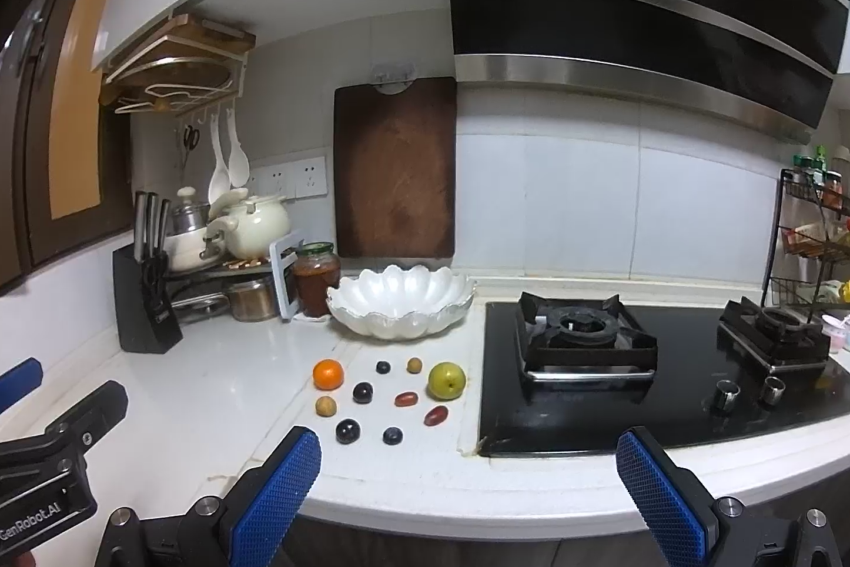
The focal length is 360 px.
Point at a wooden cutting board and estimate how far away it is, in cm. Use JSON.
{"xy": [392, 142], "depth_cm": 68.0}
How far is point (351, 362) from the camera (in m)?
0.554
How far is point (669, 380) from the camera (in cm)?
48.3
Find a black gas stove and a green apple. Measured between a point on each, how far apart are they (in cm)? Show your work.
Black gas stove: at (569, 376), depth ≈ 49.1 cm
Green apple: at (448, 379), depth ≈ 44.8 cm
Offset across the image ≈ 16.6 cm
Depth offset = 49.1 - 44.8 = 4.3 cm
Straight-line distance = sqrt(offset across the image^2 + depth offset^2) = sqrt(16.6^2 + 4.3^2) = 17.1 cm
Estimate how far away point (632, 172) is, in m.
0.696
